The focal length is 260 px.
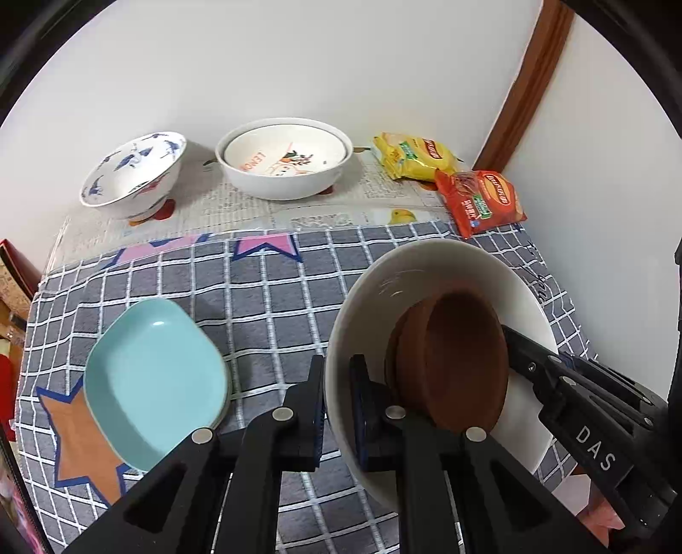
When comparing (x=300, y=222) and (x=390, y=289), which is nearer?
(x=390, y=289)

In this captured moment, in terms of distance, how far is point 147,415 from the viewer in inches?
7.01

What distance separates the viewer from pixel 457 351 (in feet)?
0.39

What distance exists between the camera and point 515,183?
0.51 metres

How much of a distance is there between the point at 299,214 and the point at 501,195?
345 mm

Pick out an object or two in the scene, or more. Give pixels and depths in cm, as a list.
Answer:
- white bowl (431, 264): 11.7 cm
- yellow snack bag (414, 156): 38.7 cm
- blue-patterned bowl (132, 175): 30.5 cm
- red chip bag (482, 200): 35.4 cm
- brown bowl (460, 362): 11.7 cm

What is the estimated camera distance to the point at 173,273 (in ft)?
0.84

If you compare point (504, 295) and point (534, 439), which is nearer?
point (534, 439)

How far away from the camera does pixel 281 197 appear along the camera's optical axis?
1.039 ft

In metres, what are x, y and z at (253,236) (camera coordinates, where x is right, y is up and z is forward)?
(-0.099, 0.072, 0.298)

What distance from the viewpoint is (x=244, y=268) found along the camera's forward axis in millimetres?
280

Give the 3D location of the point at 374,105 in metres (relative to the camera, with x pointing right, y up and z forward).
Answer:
(0.072, 0.361, 0.394)

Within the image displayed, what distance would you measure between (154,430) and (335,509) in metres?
0.18

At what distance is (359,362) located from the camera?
99 millimetres

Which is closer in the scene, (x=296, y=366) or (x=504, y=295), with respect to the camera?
(x=504, y=295)

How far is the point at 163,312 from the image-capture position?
21.0 centimetres

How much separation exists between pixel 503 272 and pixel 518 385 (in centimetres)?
6.4

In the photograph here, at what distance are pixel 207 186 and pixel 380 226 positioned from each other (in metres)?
0.27
